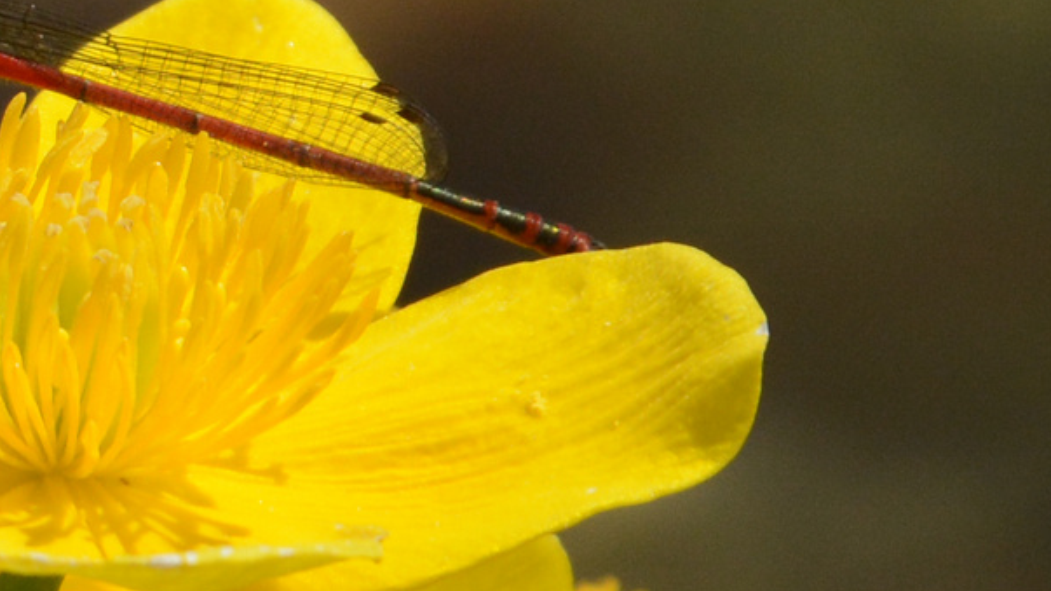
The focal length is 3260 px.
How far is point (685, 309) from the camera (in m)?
0.107
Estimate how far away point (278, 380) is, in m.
0.112
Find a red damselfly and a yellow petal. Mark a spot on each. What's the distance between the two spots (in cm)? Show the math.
Red damselfly: at (115, 79), depth ≈ 12.8 cm
Yellow petal: at (513, 415), depth ≈ 11.0 cm
Difference in the image plane ≈ 1.9 cm
Depth difference = 12.8 − 11.0 = 1.8 cm
Straight-line distance = √(difference in the image plane² + depth difference²) = √(1.9² + 1.8²) = 2.6 cm
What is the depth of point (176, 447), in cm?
11.2
